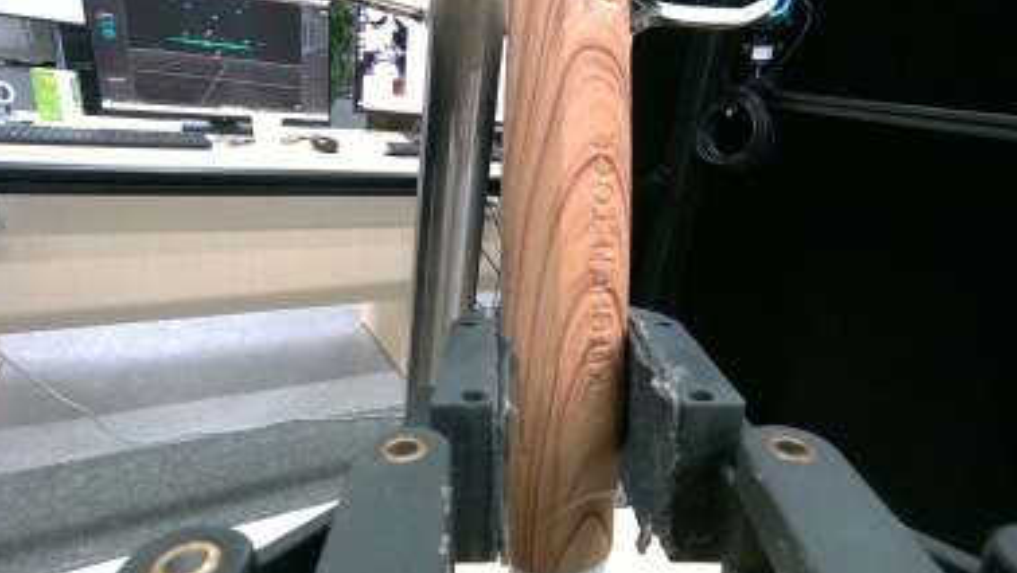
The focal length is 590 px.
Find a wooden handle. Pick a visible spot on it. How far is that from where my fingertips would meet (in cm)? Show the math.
Where the fingertips would meet: at (563, 353), depth: about 11.4 cm
Wooden handle: at (563, 275), depth: about 9.3 cm
Ahead = object depth - fingertip depth = 9.3 - 11.4 = -2.1 cm
Right of the fingertips: about -0.2 cm
Down from the fingertips: about -1.4 cm
Straight-line distance = sqrt(ahead^2 + right^2 + down^2) = sqrt((-2.1)^2 + (-0.2)^2 + (-1.4)^2) = 2.5 cm
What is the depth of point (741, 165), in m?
1.314
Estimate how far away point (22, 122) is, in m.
1.453
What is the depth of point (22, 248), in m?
1.300
